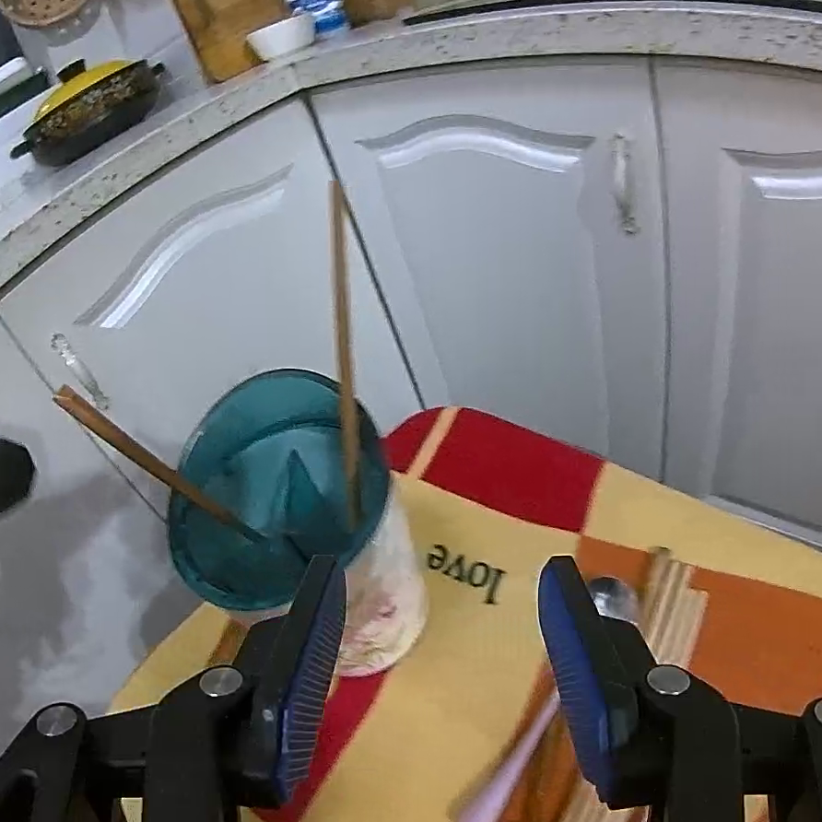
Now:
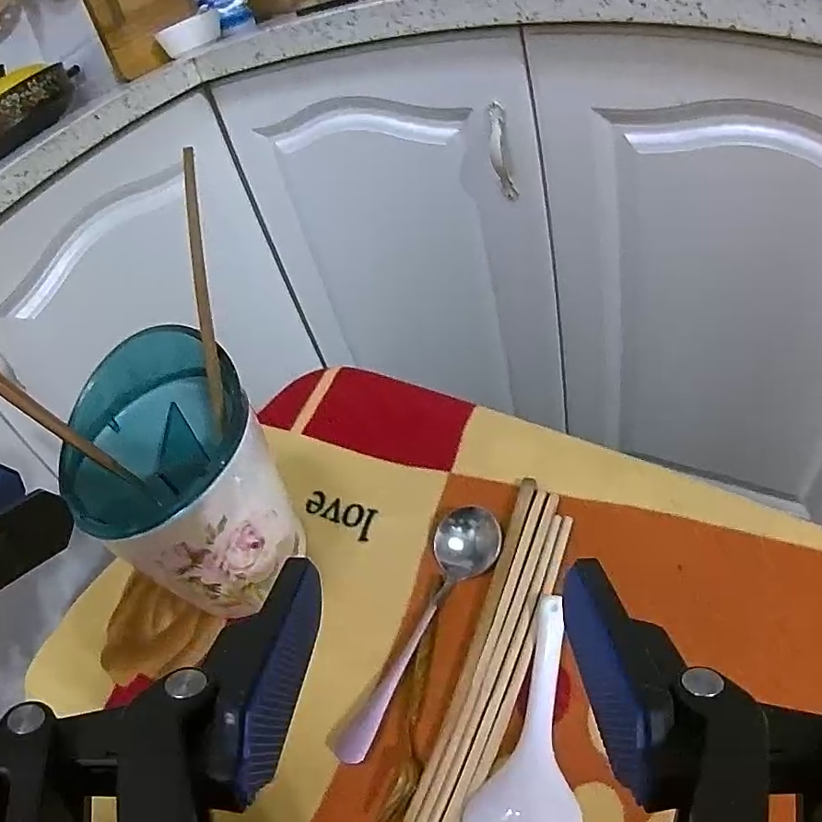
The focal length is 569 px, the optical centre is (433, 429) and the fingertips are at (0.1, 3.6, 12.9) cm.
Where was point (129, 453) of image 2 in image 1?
[244, 505]
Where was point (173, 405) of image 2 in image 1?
[294, 453]
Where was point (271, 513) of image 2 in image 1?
[405, 580]
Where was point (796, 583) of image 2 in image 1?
out of view
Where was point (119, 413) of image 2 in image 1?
[232, 459]
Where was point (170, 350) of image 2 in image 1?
[292, 397]
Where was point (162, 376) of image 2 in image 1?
[282, 422]
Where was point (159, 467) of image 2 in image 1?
[282, 524]
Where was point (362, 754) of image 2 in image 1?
out of view
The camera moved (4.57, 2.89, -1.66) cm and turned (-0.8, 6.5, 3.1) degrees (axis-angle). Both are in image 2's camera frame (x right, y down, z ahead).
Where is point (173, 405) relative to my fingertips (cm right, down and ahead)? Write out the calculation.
In image 1: (294, 453)
Lens distortion: too large to triangulate
Estimated depth ~ 32.1 cm
Right of the camera ~ -15.8 cm
Down from the camera ~ -1.5 cm
From the fingertips = (right, down, depth) - fingertips = (-15.8, -1.5, 32.1) - (0.1, 3.6, 12.9) = (-15.9, -5.1, 19.2) cm
Between the fingers? no
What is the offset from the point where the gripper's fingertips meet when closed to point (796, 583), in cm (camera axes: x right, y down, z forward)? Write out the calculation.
In image 1: out of view, so can't triangulate
Estimated depth ~ 25.8 cm
Right of the camera ~ 20.0 cm
Down from the camera ~ 8.5 cm
From the fingertips = (right, down, depth) - fingertips = (20.0, 8.5, 25.8) - (0.1, 3.6, 12.9) = (19.9, 4.9, 12.9) cm
Between the fingers? no
